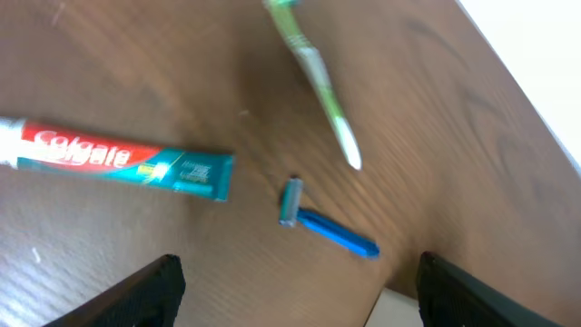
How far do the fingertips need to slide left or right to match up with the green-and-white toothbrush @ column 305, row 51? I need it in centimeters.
right by 1.1
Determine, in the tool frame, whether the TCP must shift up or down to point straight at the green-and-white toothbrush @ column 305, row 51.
up
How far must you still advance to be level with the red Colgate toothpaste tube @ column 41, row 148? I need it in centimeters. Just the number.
8.4
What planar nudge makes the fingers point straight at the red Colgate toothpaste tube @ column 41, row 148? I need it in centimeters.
left by 14.4 / up by 0.7
